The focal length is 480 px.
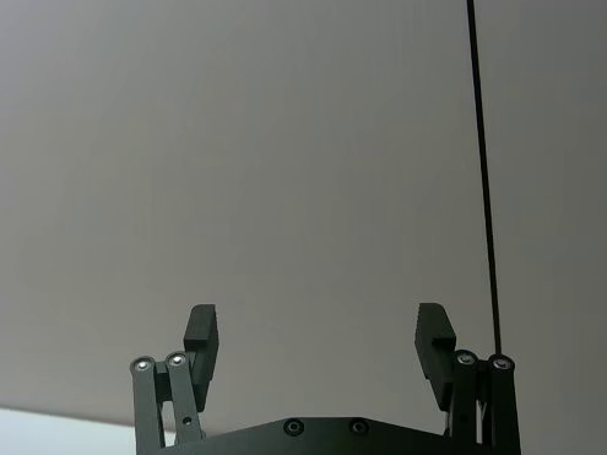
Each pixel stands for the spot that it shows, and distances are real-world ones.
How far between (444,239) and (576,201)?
0.089 metres

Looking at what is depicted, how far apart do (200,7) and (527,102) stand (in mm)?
252

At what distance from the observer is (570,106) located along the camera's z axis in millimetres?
308

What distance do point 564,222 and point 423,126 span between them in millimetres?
114

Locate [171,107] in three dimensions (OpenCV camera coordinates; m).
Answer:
(-0.113, -0.102, 0.403)

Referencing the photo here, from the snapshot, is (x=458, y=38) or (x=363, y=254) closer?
(x=458, y=38)

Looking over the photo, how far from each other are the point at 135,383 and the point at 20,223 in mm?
439

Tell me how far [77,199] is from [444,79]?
13.84 inches

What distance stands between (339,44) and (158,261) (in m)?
0.253

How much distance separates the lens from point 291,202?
390 mm

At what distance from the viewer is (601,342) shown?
340 mm

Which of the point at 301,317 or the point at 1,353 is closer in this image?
the point at 301,317

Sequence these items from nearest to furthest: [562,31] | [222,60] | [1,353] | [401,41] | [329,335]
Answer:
[562,31] → [401,41] → [222,60] → [329,335] → [1,353]

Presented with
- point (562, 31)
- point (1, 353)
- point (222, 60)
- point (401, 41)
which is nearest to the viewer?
point (562, 31)

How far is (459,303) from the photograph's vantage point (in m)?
0.366

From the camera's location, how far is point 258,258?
0.414 meters

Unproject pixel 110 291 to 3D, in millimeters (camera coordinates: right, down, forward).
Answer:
(-194, 64, 479)

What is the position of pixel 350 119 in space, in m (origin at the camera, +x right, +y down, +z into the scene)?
(0.034, -0.080, 0.357)

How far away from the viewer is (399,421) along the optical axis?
0.409m

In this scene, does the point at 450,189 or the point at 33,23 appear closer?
the point at 450,189

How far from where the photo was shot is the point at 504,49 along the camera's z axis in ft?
1.025

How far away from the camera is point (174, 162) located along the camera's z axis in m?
0.416

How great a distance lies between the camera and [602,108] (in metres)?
0.303
